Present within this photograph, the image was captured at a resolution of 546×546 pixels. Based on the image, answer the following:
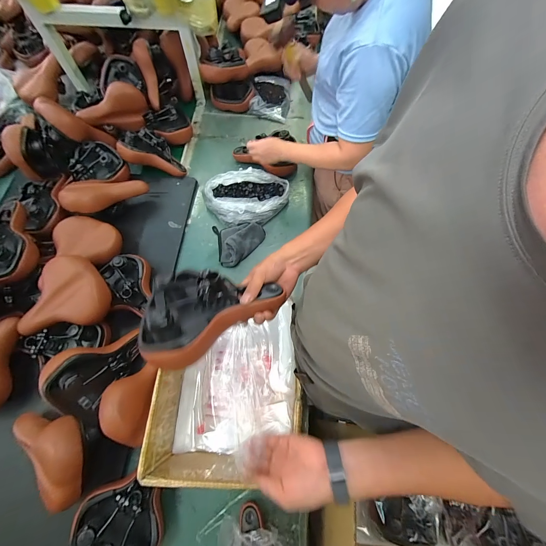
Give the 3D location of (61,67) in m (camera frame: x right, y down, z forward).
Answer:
(-0.948, -0.923, 1.152)

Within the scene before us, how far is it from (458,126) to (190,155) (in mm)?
1057

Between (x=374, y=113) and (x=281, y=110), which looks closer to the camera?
(x=374, y=113)

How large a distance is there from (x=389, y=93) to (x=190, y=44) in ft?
2.755

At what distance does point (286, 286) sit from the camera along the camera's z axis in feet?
1.588

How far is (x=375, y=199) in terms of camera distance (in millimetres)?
254

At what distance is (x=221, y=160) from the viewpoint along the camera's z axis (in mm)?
1044

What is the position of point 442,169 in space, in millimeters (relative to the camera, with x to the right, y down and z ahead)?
(124, -75, 187)

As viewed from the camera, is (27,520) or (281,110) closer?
(27,520)

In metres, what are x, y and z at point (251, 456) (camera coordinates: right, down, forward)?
(-0.031, 0.271, 0.380)

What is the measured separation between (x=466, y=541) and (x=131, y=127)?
177.6 centimetres

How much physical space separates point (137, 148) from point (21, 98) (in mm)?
717

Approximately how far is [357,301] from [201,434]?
1.919 feet

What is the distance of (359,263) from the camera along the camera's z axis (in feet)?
0.912

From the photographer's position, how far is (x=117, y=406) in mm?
578

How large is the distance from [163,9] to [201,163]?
0.494m

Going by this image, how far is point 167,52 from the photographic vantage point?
42.53 inches

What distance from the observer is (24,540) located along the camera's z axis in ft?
2.070

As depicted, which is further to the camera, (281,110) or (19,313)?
(281,110)

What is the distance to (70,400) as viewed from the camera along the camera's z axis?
605 millimetres

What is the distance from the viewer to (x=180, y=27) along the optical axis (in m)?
0.924

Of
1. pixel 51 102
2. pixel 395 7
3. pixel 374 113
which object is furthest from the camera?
pixel 51 102

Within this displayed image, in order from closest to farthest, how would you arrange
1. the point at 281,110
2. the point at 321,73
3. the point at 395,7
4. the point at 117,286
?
the point at 395,7 → the point at 321,73 → the point at 117,286 → the point at 281,110
